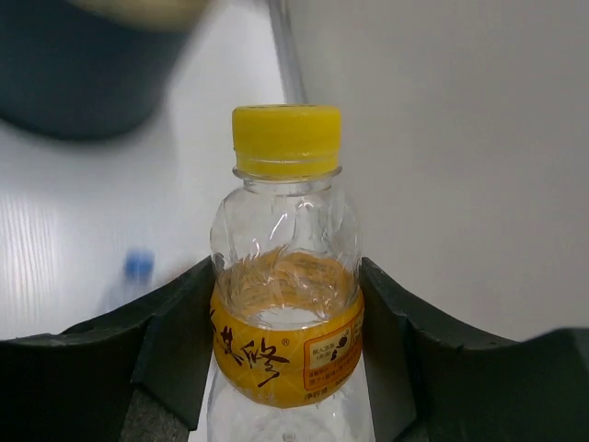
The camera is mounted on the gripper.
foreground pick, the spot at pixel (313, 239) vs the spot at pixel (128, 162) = spot at pixel (313, 239)
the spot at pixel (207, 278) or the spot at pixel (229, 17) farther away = spot at pixel (229, 17)
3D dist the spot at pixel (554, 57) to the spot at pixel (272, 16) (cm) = 56.2
